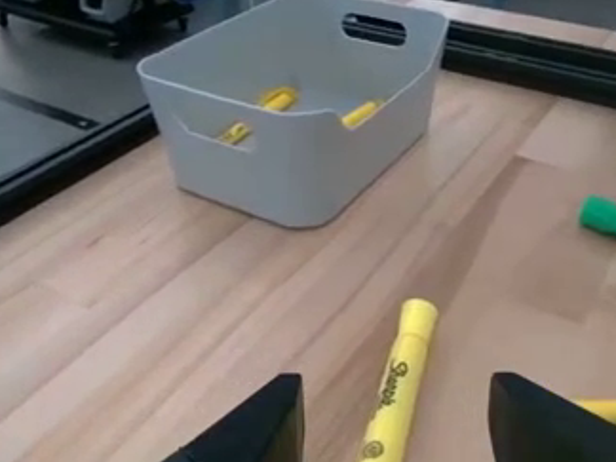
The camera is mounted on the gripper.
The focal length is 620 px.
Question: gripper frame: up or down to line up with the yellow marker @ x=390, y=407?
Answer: down

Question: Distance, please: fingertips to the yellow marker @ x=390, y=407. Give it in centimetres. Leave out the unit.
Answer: 15.7

